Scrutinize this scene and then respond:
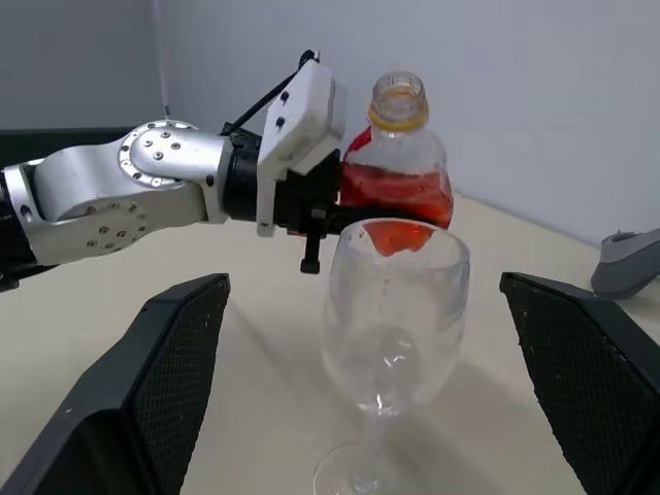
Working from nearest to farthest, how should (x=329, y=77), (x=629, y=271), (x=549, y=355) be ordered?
(x=549, y=355), (x=329, y=77), (x=629, y=271)

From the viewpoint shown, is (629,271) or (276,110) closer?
(276,110)

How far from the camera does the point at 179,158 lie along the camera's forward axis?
0.242 metres

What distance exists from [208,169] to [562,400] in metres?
0.215

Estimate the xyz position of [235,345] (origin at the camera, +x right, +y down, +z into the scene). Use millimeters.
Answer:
(-81, 88, 365)

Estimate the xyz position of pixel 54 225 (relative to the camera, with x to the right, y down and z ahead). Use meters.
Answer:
(-0.150, -0.012, 0.223)

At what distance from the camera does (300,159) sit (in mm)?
218

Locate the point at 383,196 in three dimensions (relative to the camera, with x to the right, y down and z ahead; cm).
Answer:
(3.3, -3.0, 23.9)

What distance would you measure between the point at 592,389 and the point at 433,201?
17.7 centimetres

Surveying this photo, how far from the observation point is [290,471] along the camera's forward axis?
0.262 m

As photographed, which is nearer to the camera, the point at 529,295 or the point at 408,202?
the point at 529,295

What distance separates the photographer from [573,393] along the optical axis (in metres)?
0.074

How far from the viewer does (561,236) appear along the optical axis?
0.628m

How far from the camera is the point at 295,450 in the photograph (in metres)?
0.276

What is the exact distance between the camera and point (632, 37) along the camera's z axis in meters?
0.527

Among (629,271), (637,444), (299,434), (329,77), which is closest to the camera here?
(637,444)

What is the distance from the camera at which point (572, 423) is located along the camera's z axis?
74 mm

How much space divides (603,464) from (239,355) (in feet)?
1.047

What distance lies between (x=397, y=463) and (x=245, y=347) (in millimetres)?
161

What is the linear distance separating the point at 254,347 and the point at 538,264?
393 millimetres

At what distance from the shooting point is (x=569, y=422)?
75 mm

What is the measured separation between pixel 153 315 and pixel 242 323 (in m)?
0.330

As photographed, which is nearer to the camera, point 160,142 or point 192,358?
point 192,358
